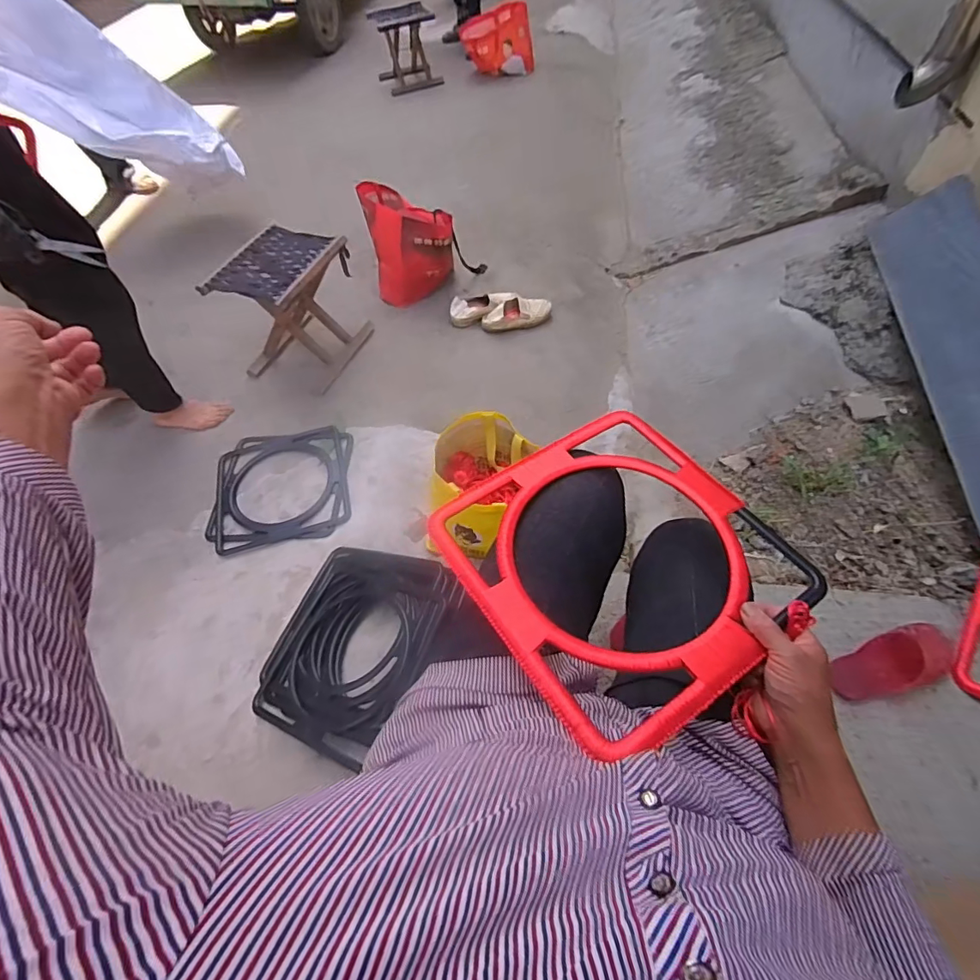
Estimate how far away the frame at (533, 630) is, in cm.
54.3
